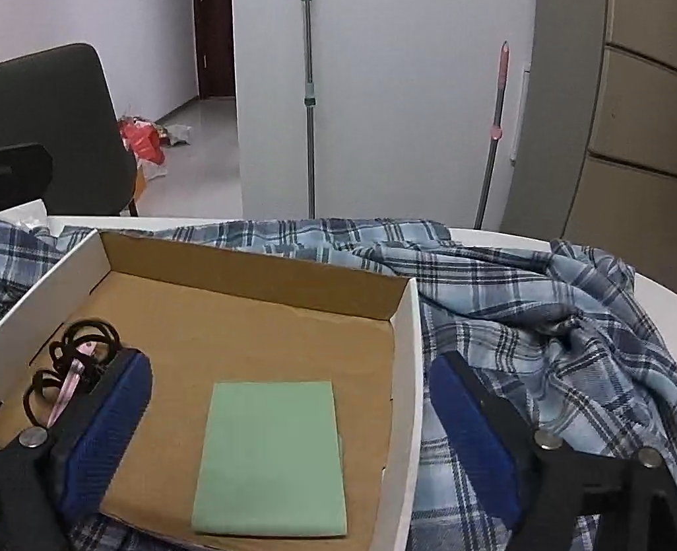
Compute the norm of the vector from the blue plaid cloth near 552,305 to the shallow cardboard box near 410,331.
4.3 inches
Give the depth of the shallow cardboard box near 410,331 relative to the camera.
9.1 inches
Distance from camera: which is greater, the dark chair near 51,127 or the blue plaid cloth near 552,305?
the dark chair
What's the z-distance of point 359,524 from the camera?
6.6 inches
